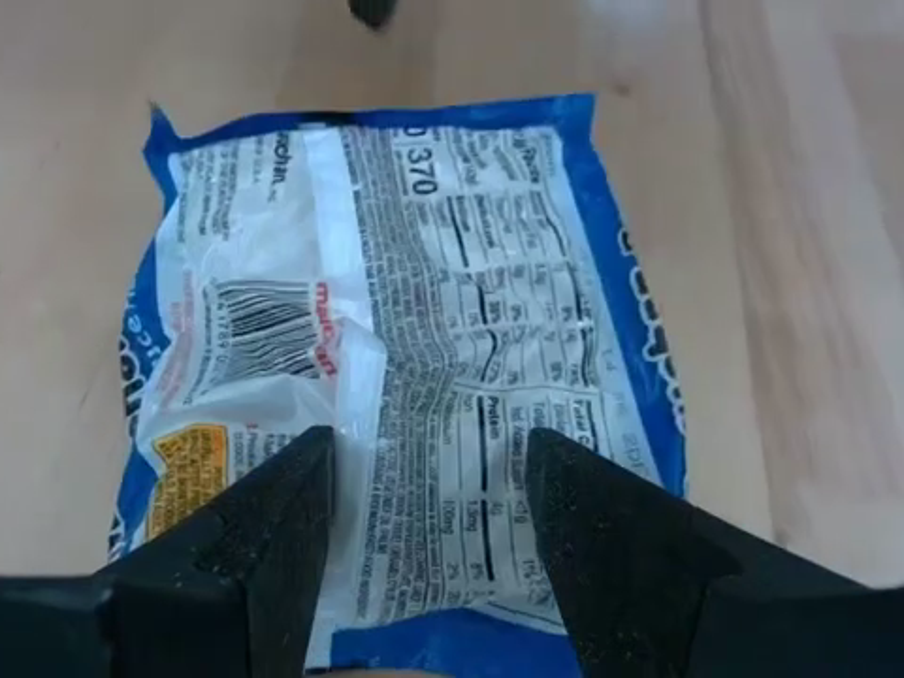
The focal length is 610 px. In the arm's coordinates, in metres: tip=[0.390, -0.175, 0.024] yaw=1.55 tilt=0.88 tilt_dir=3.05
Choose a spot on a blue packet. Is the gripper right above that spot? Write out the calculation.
Blue packet: at (403, 358)
Going straight down, the gripper lands at: (422, 462)
Offset right in the image: about -0.003 m
Offset up in the image: about 0.021 m
Image right, in the arm's axes = (cos(yaw), sin(yaw)) = (cos(1.55), sin(1.55)) = (0.021, 1.000)
Image up, in the arm's axes = (-sin(yaw), cos(yaw)) = (-1.000, 0.021)
Move = offset right * image right + offset up * image up = -0.003 * (0.021, 1.000) + 0.021 * (-1.000, 0.021) = (-0.021, -0.003) m
Target = tip + move = (0.390, -0.175) + (-0.021, -0.003) = (0.369, -0.178) m
Distance to move = sqrt((-0.021)^2 + (-0.003)^2) = 0.021 m
Lined up (within 0.02 m)? 0.021 >= 0.02, so no
